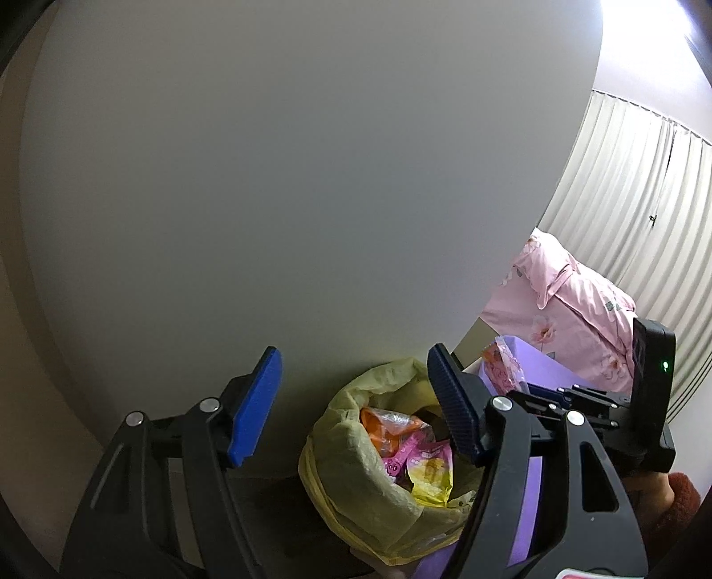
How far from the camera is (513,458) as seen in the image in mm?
49

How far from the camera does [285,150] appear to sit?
0.153 metres

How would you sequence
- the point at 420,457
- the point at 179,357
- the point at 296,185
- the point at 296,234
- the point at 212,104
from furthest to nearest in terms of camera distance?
1. the point at 420,457
2. the point at 179,357
3. the point at 296,234
4. the point at 296,185
5. the point at 212,104

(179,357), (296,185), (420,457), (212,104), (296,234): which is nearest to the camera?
(212,104)

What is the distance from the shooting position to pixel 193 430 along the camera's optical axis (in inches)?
2.37

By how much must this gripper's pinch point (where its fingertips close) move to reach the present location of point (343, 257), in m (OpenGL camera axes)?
(-0.008, 0.056, -0.084)

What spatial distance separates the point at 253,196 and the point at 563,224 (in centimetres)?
306.5

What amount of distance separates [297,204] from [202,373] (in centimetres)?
20.3

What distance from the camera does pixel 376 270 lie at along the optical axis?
233 millimetres

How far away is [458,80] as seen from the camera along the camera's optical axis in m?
0.148

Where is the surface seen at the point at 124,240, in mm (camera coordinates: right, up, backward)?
(-166, 32, -144)

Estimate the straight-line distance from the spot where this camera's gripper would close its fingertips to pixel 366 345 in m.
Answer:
0.164

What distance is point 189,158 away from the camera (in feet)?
0.439

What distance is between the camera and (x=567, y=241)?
2.135m

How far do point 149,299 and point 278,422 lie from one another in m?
0.262

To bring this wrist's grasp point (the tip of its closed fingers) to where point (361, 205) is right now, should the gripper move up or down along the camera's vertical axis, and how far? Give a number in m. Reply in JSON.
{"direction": "up", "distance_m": 0.091}

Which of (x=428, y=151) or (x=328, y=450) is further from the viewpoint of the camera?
(x=328, y=450)

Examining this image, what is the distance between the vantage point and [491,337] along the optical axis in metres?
1.013

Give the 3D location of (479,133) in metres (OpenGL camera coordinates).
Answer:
(0.101, 0.121, -0.180)

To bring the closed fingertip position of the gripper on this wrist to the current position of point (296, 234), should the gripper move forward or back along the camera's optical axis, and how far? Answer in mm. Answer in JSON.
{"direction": "forward", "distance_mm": 60}

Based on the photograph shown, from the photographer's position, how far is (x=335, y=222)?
195 millimetres

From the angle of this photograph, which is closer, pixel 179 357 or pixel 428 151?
pixel 428 151

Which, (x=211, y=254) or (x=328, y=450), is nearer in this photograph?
(x=211, y=254)

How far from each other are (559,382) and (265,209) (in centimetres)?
62.9

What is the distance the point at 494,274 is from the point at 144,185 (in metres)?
0.349

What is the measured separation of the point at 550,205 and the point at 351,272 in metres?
3.109

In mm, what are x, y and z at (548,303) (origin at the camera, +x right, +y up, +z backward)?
(698, -66, -802)
